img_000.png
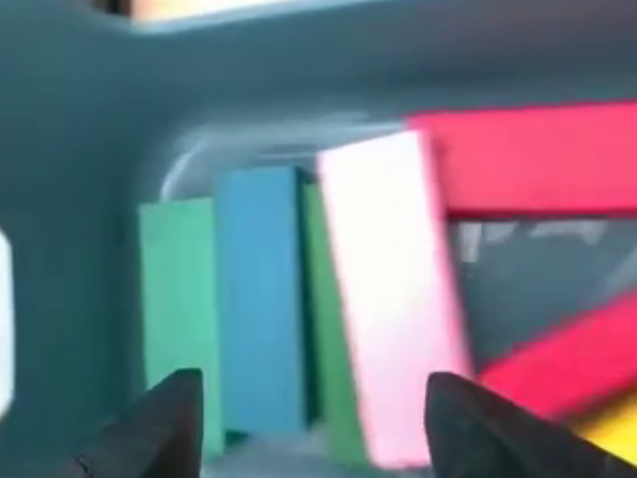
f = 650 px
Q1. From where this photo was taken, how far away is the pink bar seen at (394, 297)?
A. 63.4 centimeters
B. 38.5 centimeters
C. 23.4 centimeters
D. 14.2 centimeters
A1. D. 14.2 centimeters

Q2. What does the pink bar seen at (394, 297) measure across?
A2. 2.5 centimeters

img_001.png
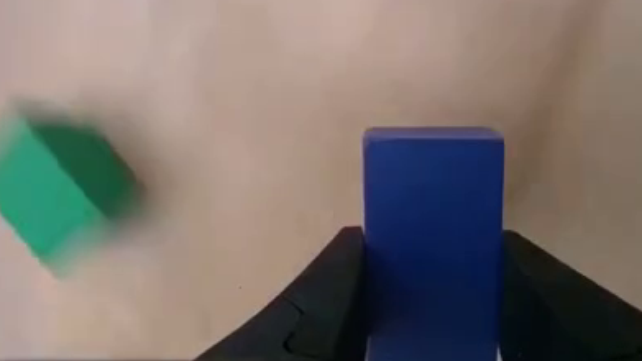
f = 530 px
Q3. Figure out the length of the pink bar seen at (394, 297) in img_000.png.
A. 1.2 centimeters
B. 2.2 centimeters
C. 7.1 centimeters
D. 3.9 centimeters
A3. C. 7.1 centimeters

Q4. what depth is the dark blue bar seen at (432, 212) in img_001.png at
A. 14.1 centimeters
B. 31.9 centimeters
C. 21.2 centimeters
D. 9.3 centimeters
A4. D. 9.3 centimeters

